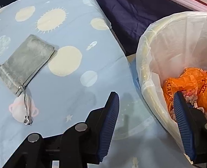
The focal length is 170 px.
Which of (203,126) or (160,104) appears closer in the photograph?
(203,126)

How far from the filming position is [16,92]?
0.742 feet

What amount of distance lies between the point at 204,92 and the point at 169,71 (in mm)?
94

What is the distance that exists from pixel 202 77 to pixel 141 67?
22.1cm

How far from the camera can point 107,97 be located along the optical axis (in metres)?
0.209

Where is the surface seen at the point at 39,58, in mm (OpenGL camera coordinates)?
(-100, 34, -244)

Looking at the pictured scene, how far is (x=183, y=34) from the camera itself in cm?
27.5

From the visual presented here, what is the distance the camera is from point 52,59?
247 mm

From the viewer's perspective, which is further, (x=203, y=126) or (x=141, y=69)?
(x=141, y=69)

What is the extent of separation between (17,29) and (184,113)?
0.329 meters

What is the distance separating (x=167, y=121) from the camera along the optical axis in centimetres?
16.8

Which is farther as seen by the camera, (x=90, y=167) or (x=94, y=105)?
(x=94, y=105)

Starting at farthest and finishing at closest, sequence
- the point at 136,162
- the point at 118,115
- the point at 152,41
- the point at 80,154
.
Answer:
the point at 152,41 → the point at 118,115 → the point at 136,162 → the point at 80,154

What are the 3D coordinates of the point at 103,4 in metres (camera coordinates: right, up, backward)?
(-0.013, 0.345, -0.677)

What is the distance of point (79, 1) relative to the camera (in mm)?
310

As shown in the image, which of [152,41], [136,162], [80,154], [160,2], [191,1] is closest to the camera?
[80,154]

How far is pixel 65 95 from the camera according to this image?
217 mm

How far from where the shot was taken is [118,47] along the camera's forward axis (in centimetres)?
25.3

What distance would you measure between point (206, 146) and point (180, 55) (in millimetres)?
304

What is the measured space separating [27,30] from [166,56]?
0.282 metres

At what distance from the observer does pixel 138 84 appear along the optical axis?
212 mm

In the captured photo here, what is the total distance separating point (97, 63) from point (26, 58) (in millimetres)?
120

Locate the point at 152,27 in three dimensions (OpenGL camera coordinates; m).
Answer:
(0.072, 0.085, -0.232)
